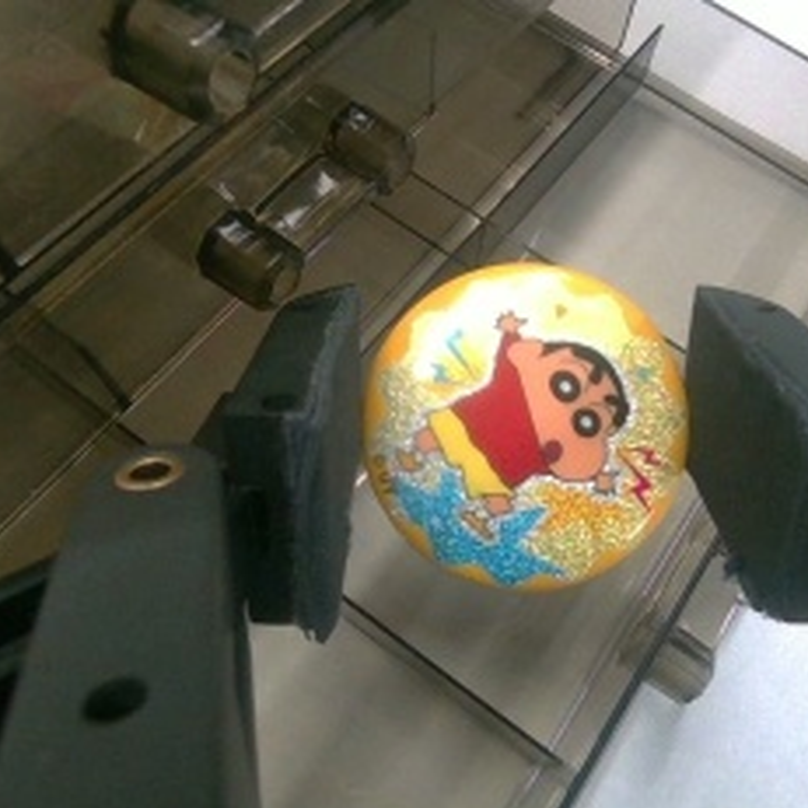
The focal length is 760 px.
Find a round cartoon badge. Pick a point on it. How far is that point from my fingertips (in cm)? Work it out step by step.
Where the fingertips would meet: pixel (509, 387), depth ~ 10.8 cm
Round cartoon badge: pixel (522, 424), depth ~ 9.1 cm
Forward = object depth - fingertip depth = 9.1 - 10.8 = -1.7 cm
Right of the fingertips ~ 0.1 cm
Down from the fingertips ~ 0.5 cm
Straight-line distance = sqrt(forward**2 + right**2 + down**2) = sqrt((-1.7)**2 + 0.1**2 + 0.5**2) = 1.8 cm
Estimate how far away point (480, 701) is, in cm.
13.1
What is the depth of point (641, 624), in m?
0.138
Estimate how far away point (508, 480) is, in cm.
9.1
